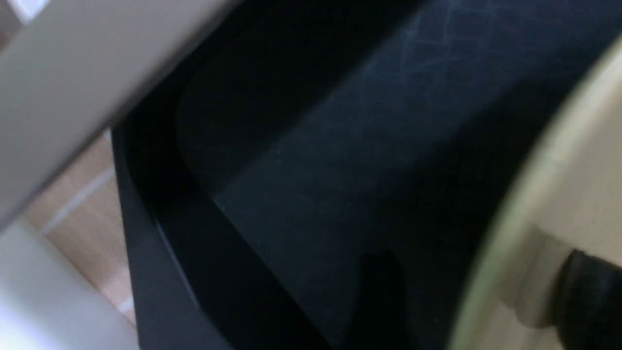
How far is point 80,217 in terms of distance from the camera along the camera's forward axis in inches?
6.32

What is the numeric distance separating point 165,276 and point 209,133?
50mm

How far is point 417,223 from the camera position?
15.1cm

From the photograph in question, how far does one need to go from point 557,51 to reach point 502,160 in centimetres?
3.7

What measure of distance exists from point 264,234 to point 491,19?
0.102 meters

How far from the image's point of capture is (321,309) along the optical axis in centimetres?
15.9

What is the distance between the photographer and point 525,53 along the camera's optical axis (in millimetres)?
139

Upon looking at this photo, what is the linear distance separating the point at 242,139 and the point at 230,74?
2.2cm

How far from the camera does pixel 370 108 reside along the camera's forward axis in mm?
146

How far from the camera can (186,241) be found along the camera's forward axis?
5.35 inches

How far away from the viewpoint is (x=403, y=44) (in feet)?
0.464

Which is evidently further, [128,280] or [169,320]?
[128,280]

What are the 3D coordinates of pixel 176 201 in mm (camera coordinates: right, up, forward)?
(-44, -7, 142)

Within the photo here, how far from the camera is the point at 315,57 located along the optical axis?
0.474 feet

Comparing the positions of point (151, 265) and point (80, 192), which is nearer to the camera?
point (151, 265)

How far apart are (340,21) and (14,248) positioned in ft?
0.461

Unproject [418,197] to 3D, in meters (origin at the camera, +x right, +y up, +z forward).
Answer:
(0.036, -0.006, 0.149)

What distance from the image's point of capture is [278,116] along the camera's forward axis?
0.149 m

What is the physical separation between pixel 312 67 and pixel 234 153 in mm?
39

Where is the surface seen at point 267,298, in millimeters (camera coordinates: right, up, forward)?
(-16, -41, 151)
